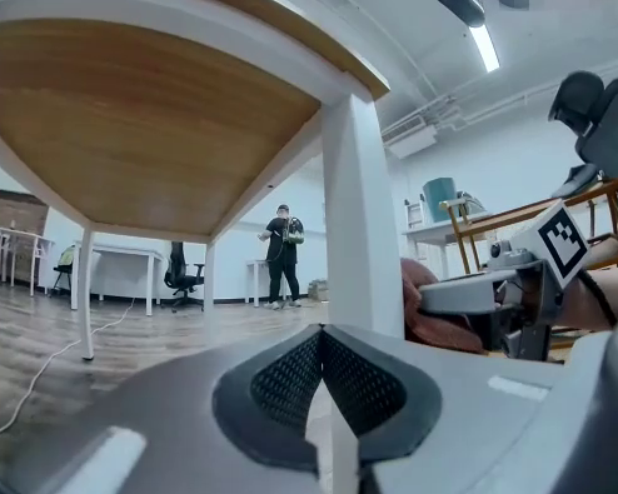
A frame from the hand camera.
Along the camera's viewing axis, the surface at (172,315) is 188 centimeters out.
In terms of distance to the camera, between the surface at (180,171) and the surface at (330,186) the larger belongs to the surface at (180,171).
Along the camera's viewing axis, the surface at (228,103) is 21 centimeters out.
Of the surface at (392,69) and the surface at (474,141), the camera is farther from the surface at (474,141).
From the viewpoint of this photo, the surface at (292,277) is 293 centimeters away.
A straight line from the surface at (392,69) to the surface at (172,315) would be 439 centimeters long.
